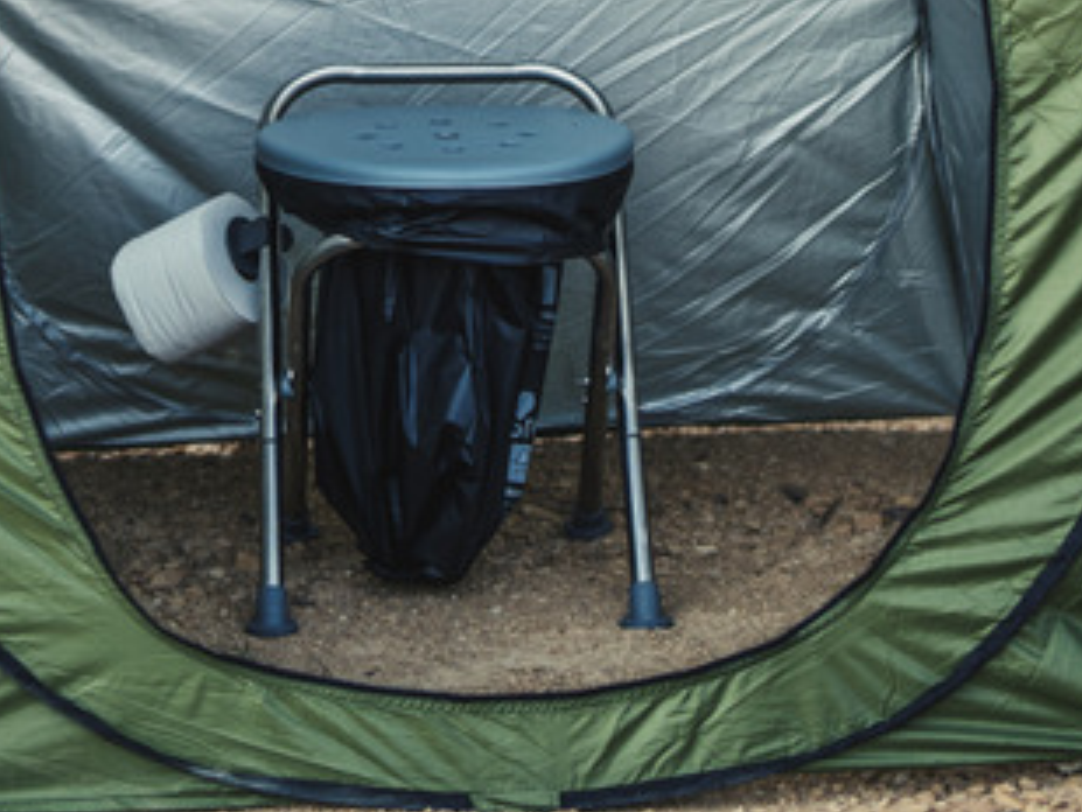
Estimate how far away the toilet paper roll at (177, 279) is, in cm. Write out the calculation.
Endpoints: (117, 304), (265, 231)
Physical size ≈ 22.9 cm
Apparent size = √((265 - 117)² + (304 - 231)²) = 165 px
Focal length ≈ 2460 px
Depth = focal length · physical size / apparent size = 2460 · 22.9 / 165 = 341.4 cm
